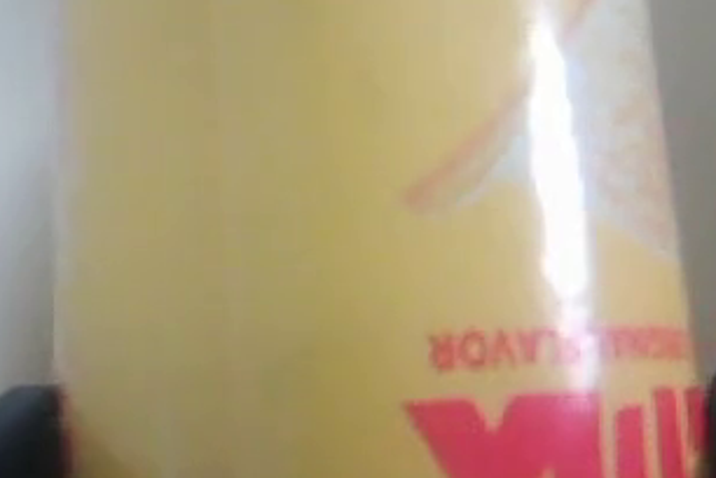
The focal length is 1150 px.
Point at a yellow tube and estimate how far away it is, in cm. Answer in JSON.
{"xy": [377, 347], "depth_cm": 9.0}
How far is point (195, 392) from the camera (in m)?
0.093
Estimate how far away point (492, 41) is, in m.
0.099
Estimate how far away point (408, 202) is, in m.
0.093
